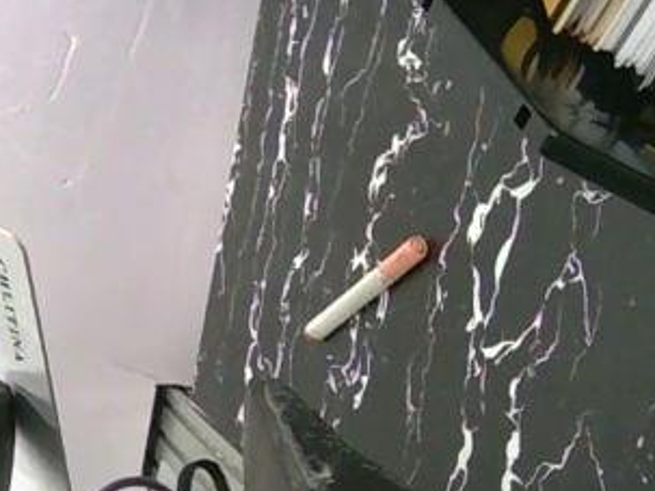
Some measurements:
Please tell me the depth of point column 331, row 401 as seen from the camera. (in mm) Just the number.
575
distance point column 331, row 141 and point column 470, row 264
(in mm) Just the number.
185
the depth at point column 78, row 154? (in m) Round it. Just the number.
0.78
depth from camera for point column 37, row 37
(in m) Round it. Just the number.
0.75
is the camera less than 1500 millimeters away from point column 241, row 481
Yes
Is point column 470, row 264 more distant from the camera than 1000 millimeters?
No
